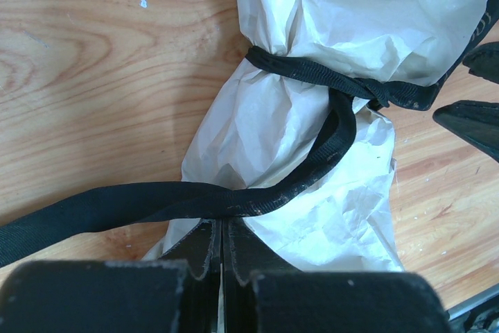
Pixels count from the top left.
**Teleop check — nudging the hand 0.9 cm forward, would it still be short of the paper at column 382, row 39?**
yes

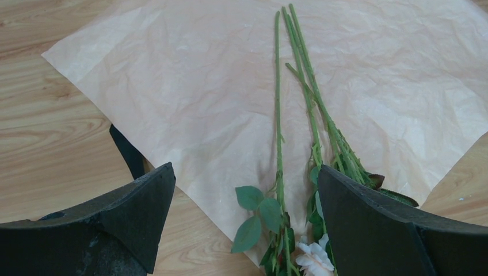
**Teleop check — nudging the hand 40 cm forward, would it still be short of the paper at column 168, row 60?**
no

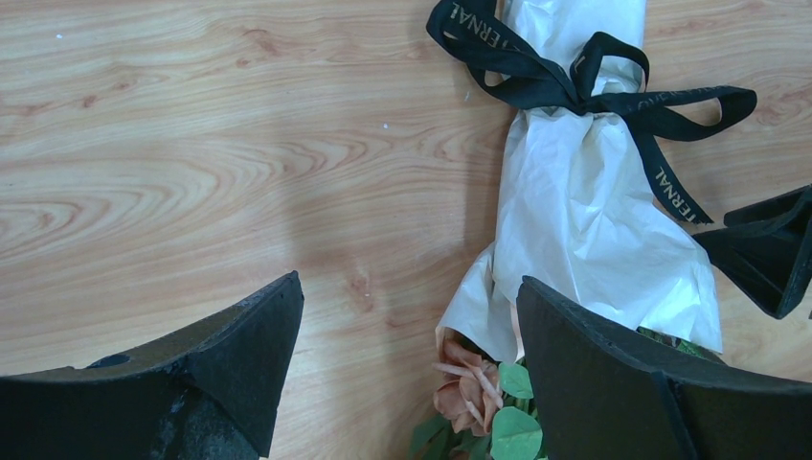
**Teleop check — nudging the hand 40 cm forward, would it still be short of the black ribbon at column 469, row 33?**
no

